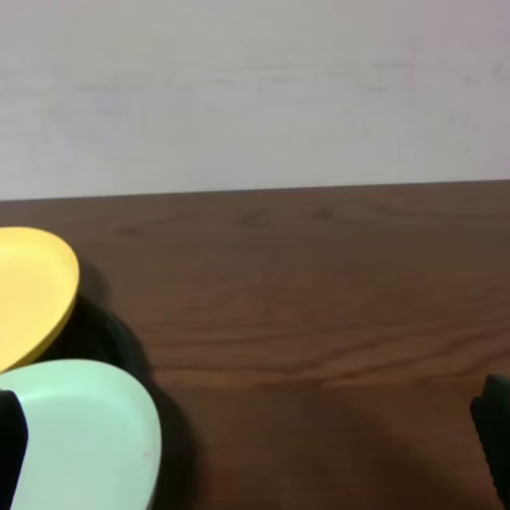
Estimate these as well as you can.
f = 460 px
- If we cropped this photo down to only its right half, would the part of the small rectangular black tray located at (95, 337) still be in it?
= no
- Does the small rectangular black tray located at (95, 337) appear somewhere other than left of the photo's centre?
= no
